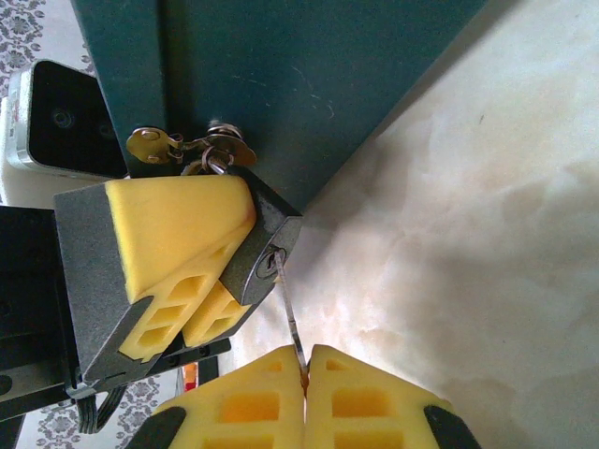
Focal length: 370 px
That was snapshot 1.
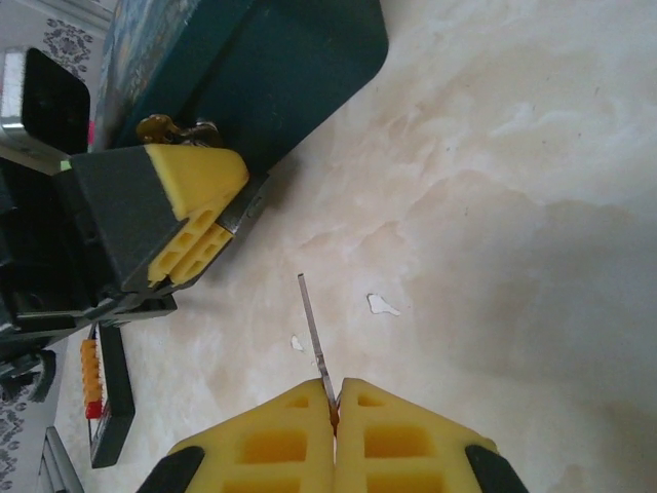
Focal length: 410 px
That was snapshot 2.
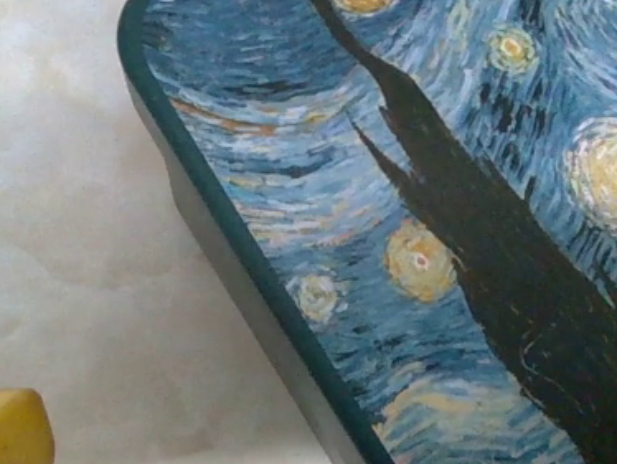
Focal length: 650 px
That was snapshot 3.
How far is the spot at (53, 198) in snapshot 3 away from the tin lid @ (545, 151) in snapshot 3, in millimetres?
120
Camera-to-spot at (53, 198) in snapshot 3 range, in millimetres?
166
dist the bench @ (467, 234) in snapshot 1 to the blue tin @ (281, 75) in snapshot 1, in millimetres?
58
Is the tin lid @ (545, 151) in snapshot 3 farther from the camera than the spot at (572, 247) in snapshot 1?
Yes.
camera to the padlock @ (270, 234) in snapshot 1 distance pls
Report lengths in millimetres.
102
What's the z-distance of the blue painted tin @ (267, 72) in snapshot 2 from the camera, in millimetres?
157
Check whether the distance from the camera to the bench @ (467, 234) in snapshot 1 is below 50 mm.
No.
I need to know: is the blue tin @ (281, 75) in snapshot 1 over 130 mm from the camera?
No.
